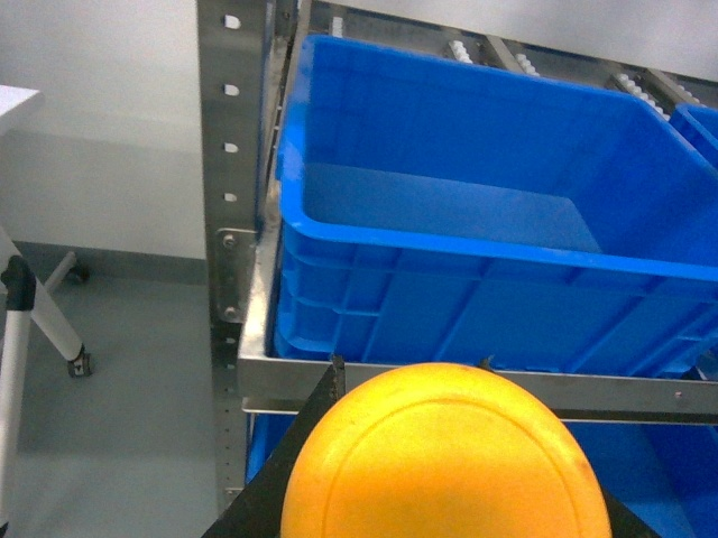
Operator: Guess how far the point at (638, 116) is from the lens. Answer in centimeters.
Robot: 54.5
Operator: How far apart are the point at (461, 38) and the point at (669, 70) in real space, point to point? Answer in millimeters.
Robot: 568
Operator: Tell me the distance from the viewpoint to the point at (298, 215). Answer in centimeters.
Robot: 28.8
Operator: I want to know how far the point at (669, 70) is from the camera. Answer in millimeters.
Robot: 1159
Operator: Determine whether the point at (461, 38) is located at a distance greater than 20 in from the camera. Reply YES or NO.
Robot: YES
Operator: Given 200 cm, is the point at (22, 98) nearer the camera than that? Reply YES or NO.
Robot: YES
